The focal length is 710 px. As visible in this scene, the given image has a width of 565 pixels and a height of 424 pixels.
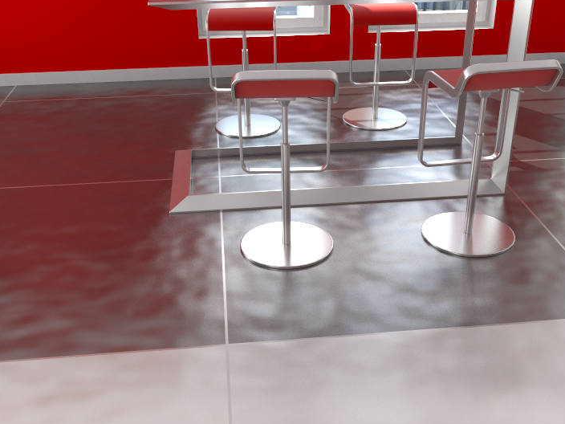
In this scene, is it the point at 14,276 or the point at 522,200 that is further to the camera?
the point at 522,200

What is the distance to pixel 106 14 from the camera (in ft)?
17.3

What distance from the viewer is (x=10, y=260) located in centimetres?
311

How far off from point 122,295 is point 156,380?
0.56 meters

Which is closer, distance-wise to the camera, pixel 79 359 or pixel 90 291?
pixel 79 359

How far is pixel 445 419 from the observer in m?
2.20

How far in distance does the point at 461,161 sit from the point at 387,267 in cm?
65

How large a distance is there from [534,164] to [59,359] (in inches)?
108

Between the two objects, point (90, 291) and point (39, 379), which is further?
point (90, 291)

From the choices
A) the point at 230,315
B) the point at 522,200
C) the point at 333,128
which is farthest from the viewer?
the point at 333,128

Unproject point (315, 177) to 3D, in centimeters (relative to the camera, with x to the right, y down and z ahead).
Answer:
(18, -18, 384)

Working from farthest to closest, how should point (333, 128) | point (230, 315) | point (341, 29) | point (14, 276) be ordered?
1. point (341, 29)
2. point (333, 128)
3. point (14, 276)
4. point (230, 315)

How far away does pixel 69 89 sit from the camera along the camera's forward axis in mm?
5330

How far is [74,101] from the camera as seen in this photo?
200 inches

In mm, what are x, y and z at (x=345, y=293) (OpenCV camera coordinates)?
(252, 326, 2835)

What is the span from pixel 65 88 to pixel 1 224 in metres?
2.18

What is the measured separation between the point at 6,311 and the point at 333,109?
2.74 metres

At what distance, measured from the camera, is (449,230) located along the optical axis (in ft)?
10.7

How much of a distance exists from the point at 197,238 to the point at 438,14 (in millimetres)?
3321

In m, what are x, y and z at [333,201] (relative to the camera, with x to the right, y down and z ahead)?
(0.25, -0.05, 3.55)

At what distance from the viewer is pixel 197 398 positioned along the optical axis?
2.30m

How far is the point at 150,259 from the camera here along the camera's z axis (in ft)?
10.2

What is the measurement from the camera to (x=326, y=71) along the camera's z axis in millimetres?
2608
